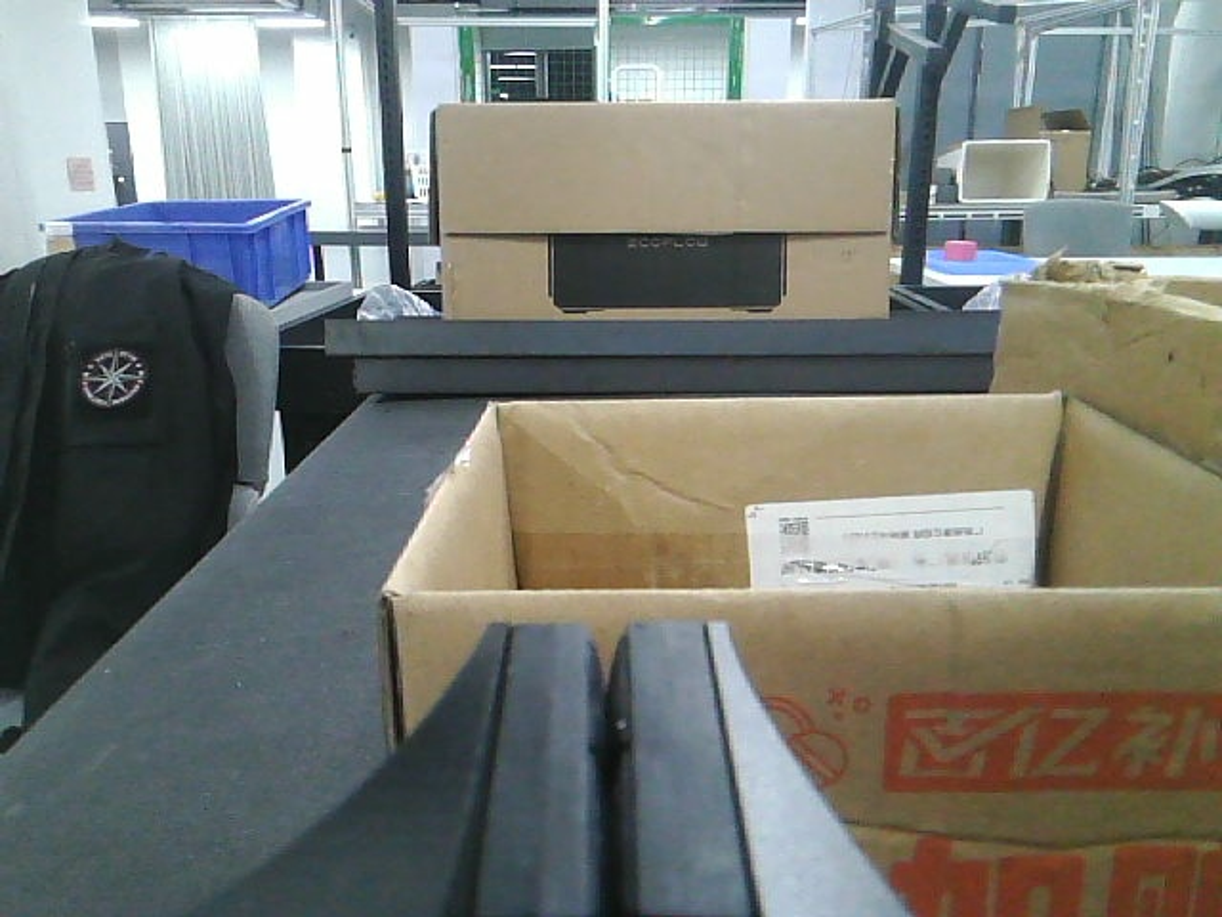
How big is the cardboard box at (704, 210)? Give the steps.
Real size ≈ 46.8 cm
Opposite edges: (440, 212), (890, 209)
Apparent size = √((890 - 440)² + (212 - 209)²) = 450 px
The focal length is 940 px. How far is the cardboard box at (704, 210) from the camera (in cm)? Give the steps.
Distance = focal length × real size / apparent size = 940 × 46.8 / 450 = 97.8 cm
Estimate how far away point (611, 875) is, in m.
0.071
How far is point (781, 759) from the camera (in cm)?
8.0
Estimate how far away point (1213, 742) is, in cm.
20.3
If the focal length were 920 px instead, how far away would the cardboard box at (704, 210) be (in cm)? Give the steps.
Distance = focal length × real size / apparent size = 920 × 46.8 / 450 = 95.7 cm
